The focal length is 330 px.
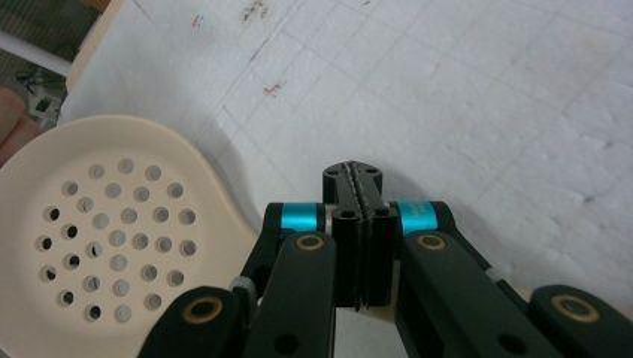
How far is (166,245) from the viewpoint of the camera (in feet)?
0.507

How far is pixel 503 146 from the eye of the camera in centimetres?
9.2

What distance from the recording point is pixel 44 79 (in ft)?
5.870

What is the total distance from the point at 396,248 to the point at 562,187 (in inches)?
1.85

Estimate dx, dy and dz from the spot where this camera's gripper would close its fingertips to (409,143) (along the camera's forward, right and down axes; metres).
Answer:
(-0.005, 0.022, -0.018)

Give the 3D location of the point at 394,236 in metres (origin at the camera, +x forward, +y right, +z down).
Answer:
(0.073, 0.018, 0.013)

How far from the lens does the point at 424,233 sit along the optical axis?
0.070 m

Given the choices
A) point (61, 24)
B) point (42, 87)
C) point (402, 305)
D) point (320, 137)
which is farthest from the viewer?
point (61, 24)

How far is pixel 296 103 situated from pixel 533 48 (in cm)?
8.5

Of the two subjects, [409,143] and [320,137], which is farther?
[320,137]

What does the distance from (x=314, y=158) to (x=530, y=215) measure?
0.073 meters

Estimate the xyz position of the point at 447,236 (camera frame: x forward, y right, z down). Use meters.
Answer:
(0.070, 0.028, 0.013)

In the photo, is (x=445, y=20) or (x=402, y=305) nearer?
(x=402, y=305)

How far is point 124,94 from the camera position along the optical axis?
23.3 centimetres

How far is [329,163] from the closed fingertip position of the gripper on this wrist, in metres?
0.016

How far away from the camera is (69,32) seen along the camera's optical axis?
2.244 metres

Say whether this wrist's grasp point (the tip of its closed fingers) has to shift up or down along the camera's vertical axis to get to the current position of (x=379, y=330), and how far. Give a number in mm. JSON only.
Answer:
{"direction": "down", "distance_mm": 39}

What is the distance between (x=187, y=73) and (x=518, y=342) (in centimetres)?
20.2

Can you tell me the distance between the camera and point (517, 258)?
8.3cm

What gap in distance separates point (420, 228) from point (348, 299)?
24 mm

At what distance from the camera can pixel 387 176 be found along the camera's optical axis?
0.108 meters

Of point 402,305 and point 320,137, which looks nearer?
point 402,305

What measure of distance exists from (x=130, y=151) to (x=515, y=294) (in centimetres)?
16.5

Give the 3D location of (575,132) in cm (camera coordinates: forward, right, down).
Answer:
(8.4, 6.7, -1.2)

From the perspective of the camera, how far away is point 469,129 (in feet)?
0.322

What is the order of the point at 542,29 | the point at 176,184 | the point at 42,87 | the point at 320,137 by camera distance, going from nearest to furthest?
the point at 542,29, the point at 320,137, the point at 176,184, the point at 42,87

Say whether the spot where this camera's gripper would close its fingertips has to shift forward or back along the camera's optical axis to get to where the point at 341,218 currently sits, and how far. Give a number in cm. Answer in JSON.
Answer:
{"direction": "back", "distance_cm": 3.9}
